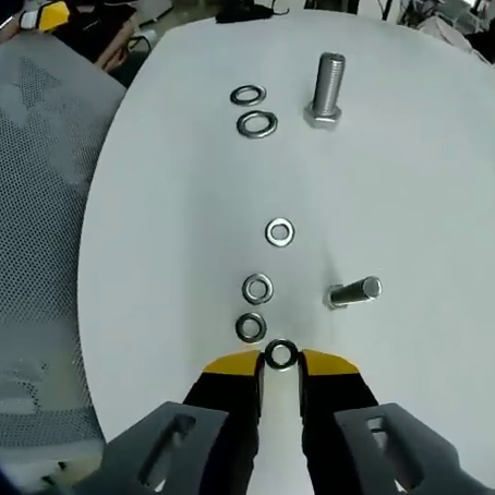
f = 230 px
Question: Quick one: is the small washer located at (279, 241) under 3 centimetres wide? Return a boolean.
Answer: true

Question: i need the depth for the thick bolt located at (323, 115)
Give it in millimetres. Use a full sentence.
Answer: The thick bolt located at (323, 115) has a depth from the camera of 168 millimetres.

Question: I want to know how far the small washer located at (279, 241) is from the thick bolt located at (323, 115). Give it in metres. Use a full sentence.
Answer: The distance separating the small washer located at (279, 241) and the thick bolt located at (323, 115) is roughly 0.116 metres.

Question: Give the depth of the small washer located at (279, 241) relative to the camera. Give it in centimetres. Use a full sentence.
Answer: Along the camera's viewing axis, the small washer located at (279, 241) is 15.2 centimetres out.

